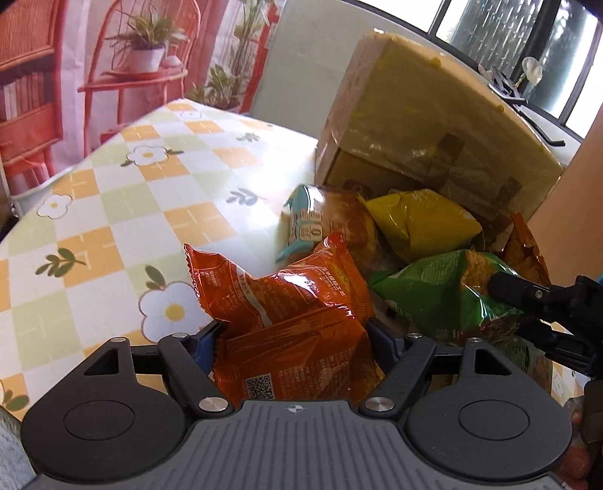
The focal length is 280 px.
Question: Report the depth value at the checked tablecloth seen at x=113, y=211.
Answer: 228 mm

Question: depth of the spot at x=214, y=100 relative to the spot at x=241, y=378, how much more
Answer: 966 mm

Question: Point to the cardboard box.
Answer: x=433, y=124

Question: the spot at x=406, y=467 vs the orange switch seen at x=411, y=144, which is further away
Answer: No orange switch in view, so I can't say.

Question: Find an orange packet and give the pixel.
Answer: x=286, y=302

